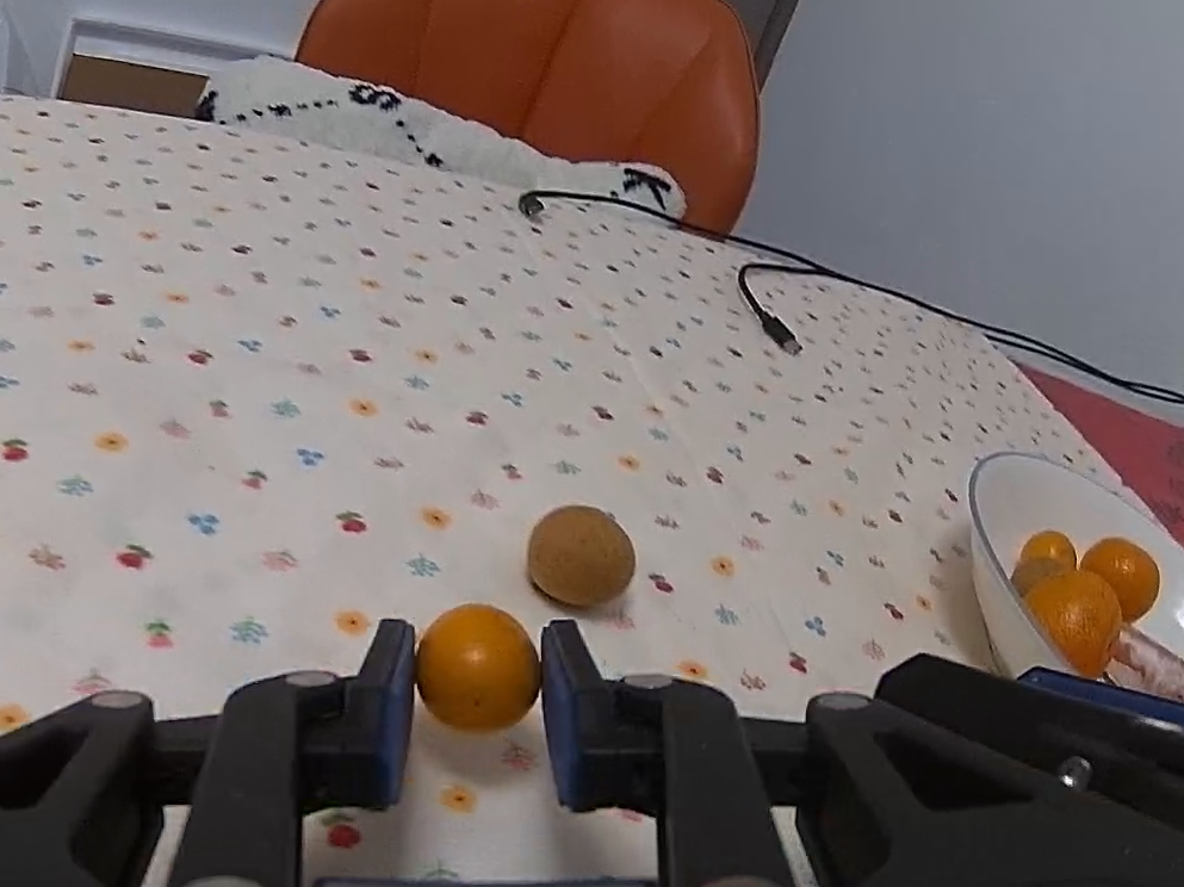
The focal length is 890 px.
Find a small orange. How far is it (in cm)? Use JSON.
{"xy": [477, 668], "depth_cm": 14.0}
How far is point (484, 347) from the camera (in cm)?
33.1
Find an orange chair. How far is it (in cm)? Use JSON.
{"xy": [552, 42], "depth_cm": 88.5}
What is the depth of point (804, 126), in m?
1.603
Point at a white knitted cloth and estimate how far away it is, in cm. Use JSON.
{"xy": [421, 131], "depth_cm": 80.2}
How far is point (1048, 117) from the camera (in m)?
1.047
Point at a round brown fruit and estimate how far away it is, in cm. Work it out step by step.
Location: (582, 554)
Edge pixels: (526, 556), (636, 562)
Size in the image = sqrt((636 - 526)**2 + (562 - 556)**2) = 110 px
Actual size ~ 2.8 cm
Depth = focal length * actual size / size in the image = 890 * 2.8 / 110 = 22.7 cm
